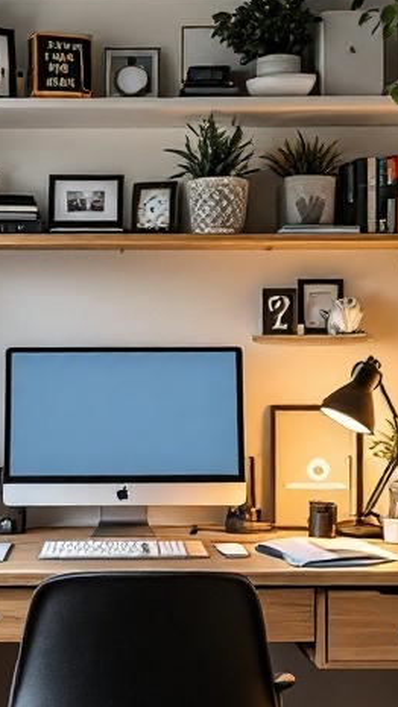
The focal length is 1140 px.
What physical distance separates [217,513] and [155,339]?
0.50m

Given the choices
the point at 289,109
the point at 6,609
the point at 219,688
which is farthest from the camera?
the point at 289,109

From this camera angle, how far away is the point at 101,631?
1.91 meters

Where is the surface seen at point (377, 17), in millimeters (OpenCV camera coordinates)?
(461, -874, 3051)

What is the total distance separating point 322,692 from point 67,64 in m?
1.78

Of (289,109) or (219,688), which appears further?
(289,109)

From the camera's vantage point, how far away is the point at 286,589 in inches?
97.2

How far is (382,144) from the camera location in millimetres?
3130

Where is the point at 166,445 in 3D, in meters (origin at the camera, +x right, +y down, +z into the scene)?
(-0.08, 0.23, 2.86)

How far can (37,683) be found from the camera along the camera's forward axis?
194 cm

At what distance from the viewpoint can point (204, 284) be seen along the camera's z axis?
10.1 feet

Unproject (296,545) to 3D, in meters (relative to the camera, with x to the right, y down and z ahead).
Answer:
(0.23, 0.45, 2.68)

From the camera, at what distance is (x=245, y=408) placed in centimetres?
308

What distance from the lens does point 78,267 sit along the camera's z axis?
3060mm

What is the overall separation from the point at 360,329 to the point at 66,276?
802 millimetres

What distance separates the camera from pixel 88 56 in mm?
2951

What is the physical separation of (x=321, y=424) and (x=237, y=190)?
665mm

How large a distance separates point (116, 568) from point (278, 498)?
27.1 inches

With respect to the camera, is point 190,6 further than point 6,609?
Yes

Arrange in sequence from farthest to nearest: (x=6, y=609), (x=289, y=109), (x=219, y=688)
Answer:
(x=289, y=109) → (x=6, y=609) → (x=219, y=688)

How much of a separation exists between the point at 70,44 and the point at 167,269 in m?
0.63

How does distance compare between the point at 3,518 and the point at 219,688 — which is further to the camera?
the point at 3,518

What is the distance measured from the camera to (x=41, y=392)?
9.43ft
